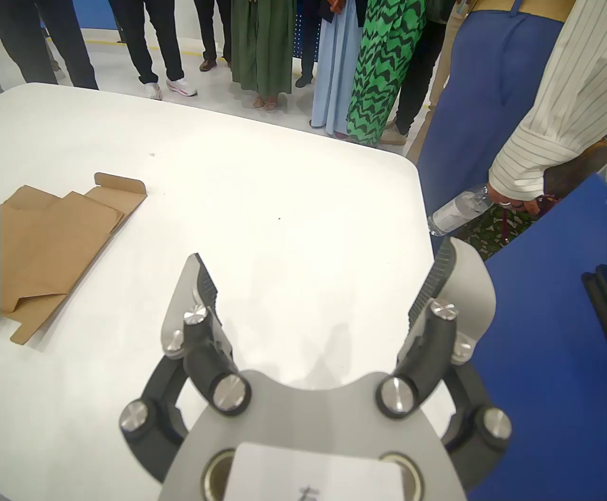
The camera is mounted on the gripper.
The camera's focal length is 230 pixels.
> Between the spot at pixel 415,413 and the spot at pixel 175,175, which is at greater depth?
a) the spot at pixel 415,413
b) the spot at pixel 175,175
b)
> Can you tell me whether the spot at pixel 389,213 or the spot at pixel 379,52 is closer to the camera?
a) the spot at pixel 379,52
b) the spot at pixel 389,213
b)
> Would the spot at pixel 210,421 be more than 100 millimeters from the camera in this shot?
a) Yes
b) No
b)
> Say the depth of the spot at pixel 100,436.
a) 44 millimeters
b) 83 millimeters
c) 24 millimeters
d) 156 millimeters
d)
